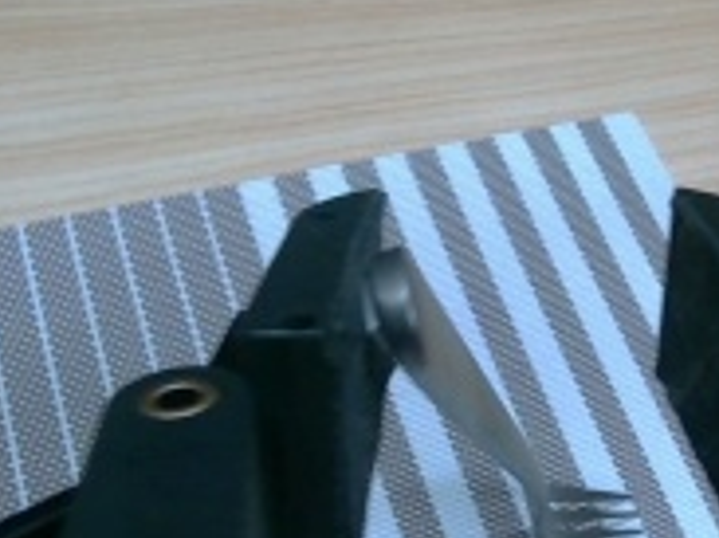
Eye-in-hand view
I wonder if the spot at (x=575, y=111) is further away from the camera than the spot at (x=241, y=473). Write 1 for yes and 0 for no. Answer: 1
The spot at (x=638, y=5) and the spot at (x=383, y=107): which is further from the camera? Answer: The spot at (x=638, y=5)
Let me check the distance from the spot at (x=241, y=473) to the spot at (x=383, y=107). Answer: 24.8 centimeters
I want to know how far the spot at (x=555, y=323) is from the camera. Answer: 26.8 centimeters
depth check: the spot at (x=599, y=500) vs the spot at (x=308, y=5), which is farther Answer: The spot at (x=308, y=5)
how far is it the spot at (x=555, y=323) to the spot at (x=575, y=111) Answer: 9.1 centimeters
